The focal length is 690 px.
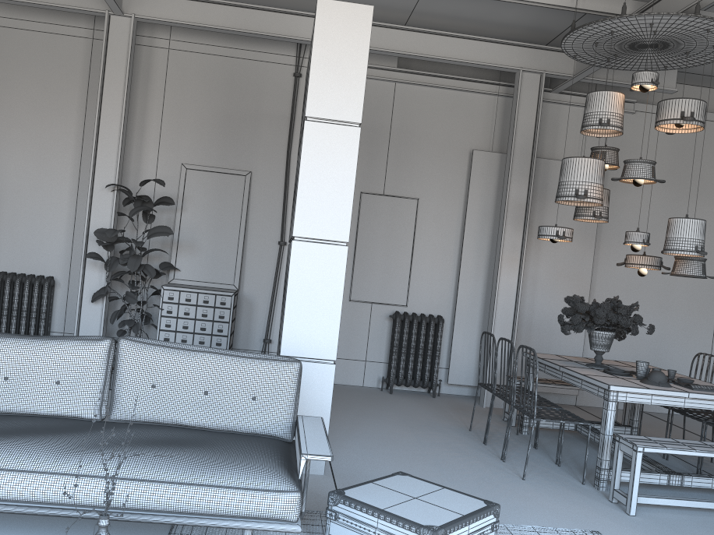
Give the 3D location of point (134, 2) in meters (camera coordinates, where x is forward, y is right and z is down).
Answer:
(7.45, -2.40, -2.86)

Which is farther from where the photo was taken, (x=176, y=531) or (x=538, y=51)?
(x=538, y=51)

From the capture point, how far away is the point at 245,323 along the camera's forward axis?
8.26 m

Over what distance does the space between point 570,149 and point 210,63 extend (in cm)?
452

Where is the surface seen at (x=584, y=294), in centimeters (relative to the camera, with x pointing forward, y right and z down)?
(855, 279, 34)

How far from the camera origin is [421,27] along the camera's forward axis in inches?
322

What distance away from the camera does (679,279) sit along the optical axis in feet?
29.1

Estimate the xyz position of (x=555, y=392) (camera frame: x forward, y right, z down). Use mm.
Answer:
(8532, 2440, 1545)

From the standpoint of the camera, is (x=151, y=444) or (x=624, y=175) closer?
(x=151, y=444)

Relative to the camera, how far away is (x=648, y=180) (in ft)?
19.3

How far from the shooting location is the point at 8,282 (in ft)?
25.1

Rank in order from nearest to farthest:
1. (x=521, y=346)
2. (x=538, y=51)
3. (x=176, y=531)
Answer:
(x=176, y=531)
(x=521, y=346)
(x=538, y=51)

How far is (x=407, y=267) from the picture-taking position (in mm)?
8462

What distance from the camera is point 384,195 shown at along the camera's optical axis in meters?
8.42

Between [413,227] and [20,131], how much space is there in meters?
4.73

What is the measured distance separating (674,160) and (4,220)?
8.19 meters

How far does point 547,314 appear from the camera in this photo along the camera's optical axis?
8503mm

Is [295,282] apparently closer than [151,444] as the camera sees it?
No

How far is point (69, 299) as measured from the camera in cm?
803

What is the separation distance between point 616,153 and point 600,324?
161 cm

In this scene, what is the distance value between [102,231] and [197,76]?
2294 millimetres

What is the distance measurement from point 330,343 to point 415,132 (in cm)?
439

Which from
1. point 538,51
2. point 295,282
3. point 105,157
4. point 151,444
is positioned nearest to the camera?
point 151,444
